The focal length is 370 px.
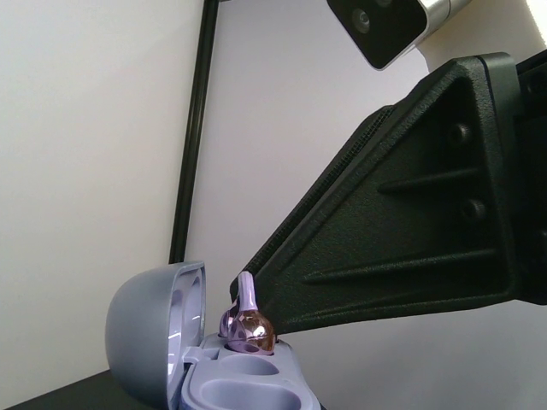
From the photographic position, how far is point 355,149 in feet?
0.355

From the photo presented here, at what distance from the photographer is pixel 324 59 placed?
2.608ft

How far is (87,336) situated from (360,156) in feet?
2.615

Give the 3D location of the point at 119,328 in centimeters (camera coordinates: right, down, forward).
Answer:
(-2.6, 2.1, 6.1)

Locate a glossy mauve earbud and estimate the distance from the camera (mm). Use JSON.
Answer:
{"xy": [247, 329], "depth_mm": 87}

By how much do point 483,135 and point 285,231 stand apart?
0.057 metres

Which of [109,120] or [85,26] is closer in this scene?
[85,26]

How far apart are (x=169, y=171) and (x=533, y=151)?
2.797 feet

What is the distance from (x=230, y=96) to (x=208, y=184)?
0.718 ft

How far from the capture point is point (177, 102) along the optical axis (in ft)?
2.872

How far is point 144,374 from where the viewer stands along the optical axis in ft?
0.193

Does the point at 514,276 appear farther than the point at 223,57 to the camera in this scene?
No

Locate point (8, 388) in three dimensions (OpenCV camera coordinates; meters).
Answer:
(-0.457, 0.316, 0.597)

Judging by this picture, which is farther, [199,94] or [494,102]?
[199,94]

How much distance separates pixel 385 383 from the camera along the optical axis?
0.707 m

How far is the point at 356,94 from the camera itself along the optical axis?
76.1 cm

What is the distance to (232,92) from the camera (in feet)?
2.921

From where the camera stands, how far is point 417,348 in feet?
2.263
